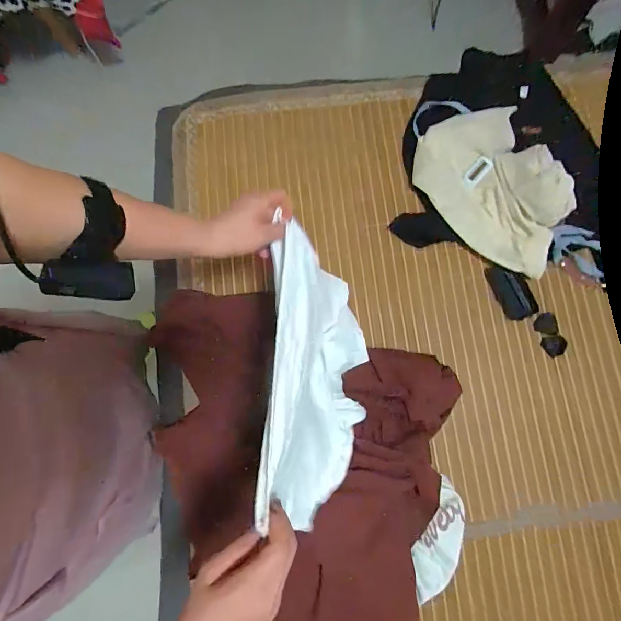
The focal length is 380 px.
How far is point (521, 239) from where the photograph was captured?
2.146 ft

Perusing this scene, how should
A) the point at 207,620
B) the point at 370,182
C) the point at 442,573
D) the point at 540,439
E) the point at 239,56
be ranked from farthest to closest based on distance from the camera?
the point at 239,56, the point at 370,182, the point at 540,439, the point at 442,573, the point at 207,620

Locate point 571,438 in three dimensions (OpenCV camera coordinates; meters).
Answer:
(0.434, 0.213, 0.633)

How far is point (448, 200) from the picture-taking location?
0.69m

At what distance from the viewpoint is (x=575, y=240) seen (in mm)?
696

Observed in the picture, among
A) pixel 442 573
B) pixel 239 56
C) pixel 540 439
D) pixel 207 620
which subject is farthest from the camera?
pixel 239 56

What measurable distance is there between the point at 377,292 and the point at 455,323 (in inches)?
6.17

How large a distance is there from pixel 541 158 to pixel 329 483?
64.4 cm

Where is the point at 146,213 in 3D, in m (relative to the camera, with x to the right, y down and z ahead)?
(-0.163, -0.096, 0.378)

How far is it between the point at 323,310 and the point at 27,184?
37.8 centimetres

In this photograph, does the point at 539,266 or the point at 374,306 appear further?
the point at 374,306

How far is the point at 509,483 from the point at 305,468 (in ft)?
1.21

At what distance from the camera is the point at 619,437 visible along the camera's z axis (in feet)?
2.04

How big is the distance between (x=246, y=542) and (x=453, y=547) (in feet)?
1.30

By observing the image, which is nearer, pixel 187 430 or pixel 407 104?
pixel 187 430

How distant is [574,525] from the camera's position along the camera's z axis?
572 mm

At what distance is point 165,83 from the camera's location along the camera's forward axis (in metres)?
1.76

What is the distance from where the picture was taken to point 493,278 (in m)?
0.69

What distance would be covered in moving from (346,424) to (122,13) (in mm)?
1794

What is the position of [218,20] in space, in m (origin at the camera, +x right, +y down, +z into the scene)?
(-0.362, -1.142, 1.499)

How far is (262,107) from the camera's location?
785 mm

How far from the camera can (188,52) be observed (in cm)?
162.3

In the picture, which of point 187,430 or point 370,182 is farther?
point 370,182
